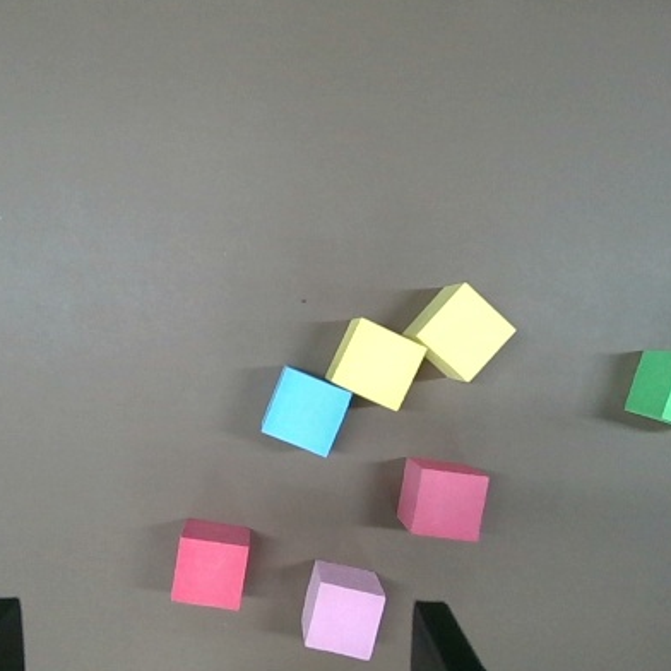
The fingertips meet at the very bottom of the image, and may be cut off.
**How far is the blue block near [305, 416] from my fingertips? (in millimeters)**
around 409 mm

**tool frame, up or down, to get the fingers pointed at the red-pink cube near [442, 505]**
down

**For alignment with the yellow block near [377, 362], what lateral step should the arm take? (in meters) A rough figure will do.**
0.11 m right

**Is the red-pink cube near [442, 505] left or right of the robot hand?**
right

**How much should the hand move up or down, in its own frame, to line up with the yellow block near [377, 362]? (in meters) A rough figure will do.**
0.05 m up

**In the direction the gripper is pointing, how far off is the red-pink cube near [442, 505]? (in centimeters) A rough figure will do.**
around 41 cm

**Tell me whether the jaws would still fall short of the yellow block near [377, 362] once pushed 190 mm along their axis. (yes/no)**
yes

